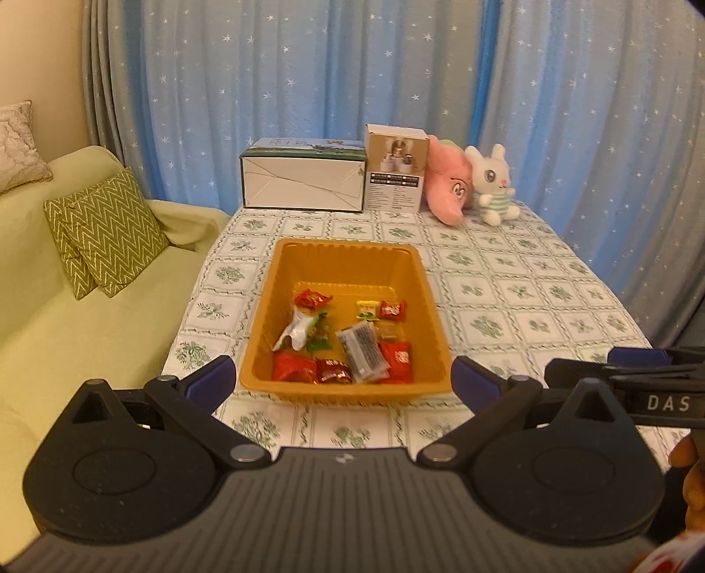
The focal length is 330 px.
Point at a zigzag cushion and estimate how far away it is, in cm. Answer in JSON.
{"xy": [111, 225], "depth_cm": 94.6}
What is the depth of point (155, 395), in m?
0.078
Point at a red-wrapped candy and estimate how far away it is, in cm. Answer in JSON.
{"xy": [309, 299], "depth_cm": 46.7}
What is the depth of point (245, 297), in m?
0.484
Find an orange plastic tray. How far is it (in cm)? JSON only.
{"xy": [351, 271], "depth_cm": 51.6}
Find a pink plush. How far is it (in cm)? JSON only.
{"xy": [449, 169], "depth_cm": 71.3}
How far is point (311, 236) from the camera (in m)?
0.638
